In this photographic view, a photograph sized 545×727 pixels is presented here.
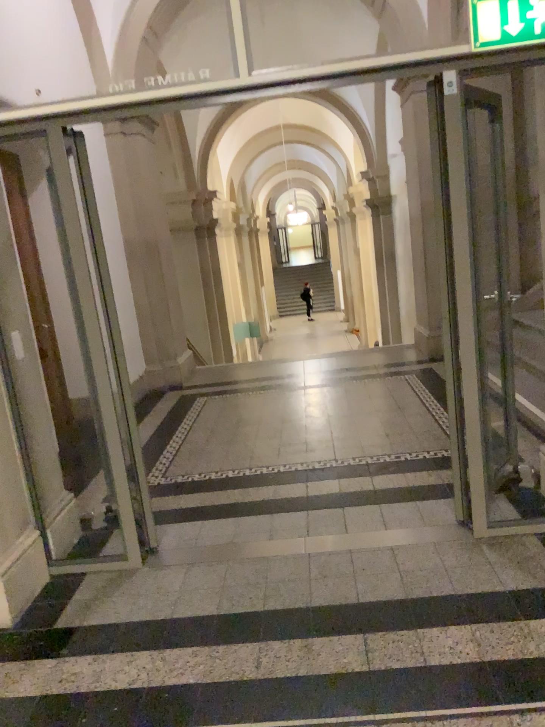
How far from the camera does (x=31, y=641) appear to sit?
98.7 inches

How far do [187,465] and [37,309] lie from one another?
4.85ft

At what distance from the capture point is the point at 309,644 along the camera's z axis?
2275 mm

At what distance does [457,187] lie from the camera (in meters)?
2.60

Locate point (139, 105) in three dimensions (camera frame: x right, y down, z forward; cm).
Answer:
(-57, -108, 260)

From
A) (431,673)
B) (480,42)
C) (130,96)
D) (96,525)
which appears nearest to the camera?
(431,673)

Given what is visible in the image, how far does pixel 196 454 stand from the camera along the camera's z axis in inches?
175

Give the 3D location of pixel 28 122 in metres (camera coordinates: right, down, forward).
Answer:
(-1.05, -1.00, 2.60)

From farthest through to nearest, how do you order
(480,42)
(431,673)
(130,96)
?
(130,96), (480,42), (431,673)

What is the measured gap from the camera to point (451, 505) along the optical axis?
317 centimetres

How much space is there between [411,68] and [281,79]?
0.54m

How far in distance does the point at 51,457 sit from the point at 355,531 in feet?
5.49

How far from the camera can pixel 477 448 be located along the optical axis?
2.89m

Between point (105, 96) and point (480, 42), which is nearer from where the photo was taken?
point (480, 42)

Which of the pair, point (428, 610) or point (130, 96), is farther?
point (130, 96)

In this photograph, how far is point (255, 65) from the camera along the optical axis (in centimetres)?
255

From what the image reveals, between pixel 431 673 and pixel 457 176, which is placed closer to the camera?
pixel 431 673

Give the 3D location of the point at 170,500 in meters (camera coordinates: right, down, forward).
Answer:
(-0.62, 0.88, 3.69)

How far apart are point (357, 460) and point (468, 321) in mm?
1519

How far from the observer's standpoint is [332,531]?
313 centimetres

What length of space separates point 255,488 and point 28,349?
1.59 m

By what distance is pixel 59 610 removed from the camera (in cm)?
270

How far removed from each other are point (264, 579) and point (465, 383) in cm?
131
